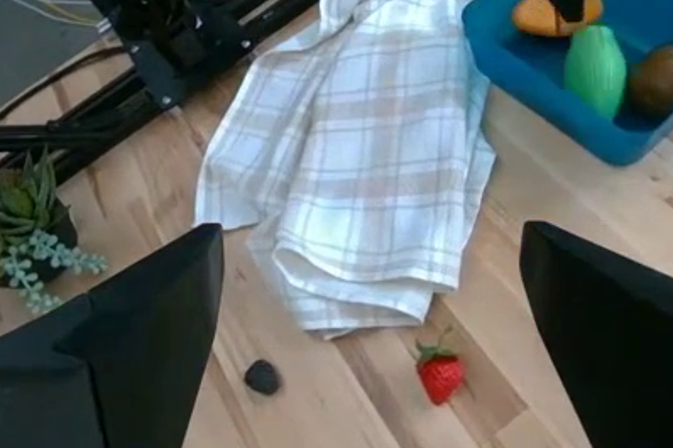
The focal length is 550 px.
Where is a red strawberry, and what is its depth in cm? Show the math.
Location: (438, 362)
Endpoints: (419, 377), (459, 359)
Apparent span = sqrt((459 - 419)^2 + (377 - 359)^2) = 44 px
Physical span ≈ 3.0 cm
Depth = focal length * physical span / apparent span = 550 * 3.0 / 44 = 37.5 cm
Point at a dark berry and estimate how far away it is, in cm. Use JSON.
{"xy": [261, 376], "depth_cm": 41.8}
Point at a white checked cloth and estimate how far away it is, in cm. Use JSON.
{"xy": [347, 161], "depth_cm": 49.4}
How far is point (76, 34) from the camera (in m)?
2.24
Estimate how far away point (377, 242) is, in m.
0.44
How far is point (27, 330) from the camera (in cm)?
6.4
